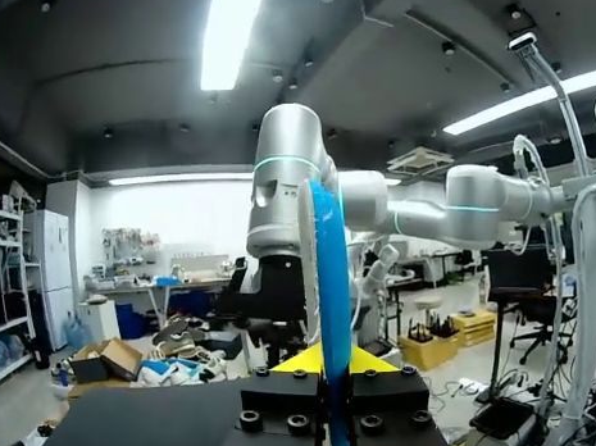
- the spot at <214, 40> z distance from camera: 59 inches
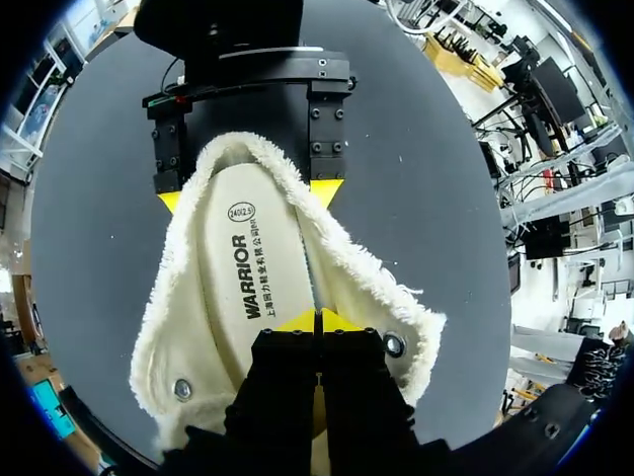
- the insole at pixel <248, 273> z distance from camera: 5 inches
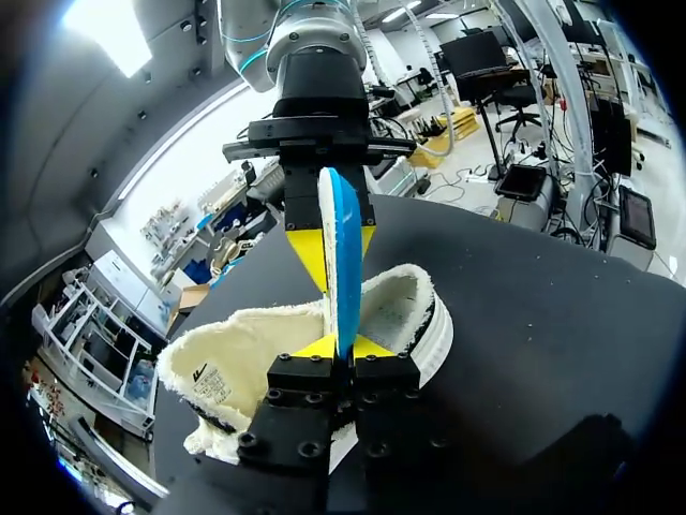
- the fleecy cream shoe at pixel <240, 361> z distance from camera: 5 inches
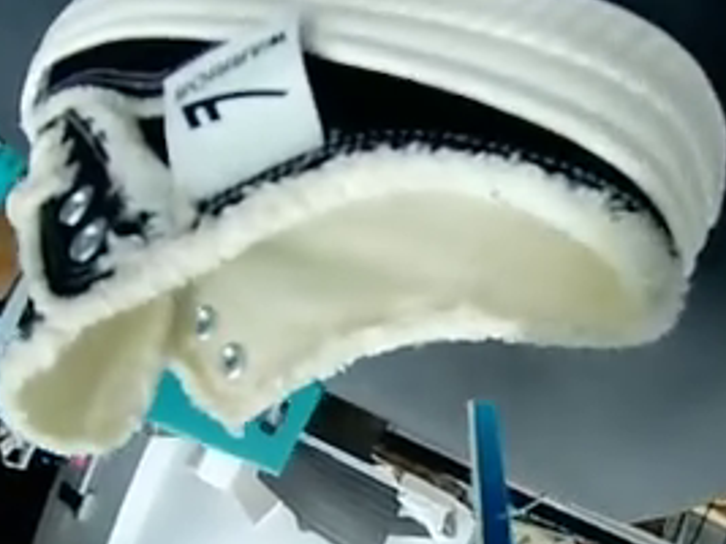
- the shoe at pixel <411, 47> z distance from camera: 4 inches
